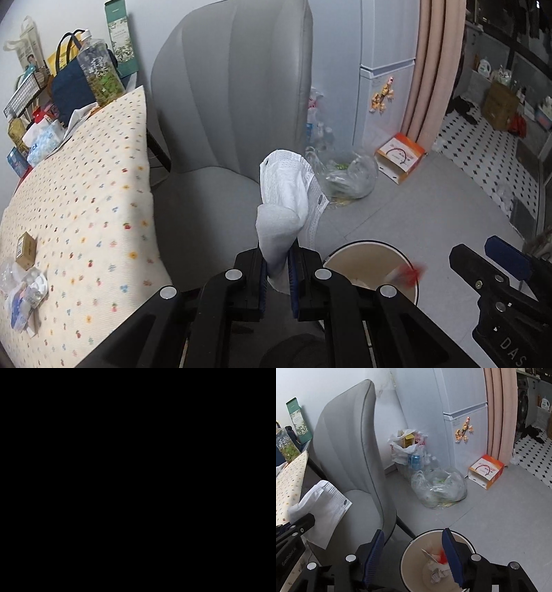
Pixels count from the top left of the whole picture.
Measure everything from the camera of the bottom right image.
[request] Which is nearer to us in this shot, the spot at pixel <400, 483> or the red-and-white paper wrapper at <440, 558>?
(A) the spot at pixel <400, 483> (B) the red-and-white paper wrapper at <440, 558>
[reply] B
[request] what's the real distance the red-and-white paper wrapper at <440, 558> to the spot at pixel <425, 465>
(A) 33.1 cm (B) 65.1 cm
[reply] B
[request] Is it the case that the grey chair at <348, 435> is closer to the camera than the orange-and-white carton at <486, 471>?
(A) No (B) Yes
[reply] B
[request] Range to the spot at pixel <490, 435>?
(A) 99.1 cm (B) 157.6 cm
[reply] A
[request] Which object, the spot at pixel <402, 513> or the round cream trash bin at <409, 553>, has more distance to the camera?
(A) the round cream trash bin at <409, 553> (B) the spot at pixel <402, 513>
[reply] B
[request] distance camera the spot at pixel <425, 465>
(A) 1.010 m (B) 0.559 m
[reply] A
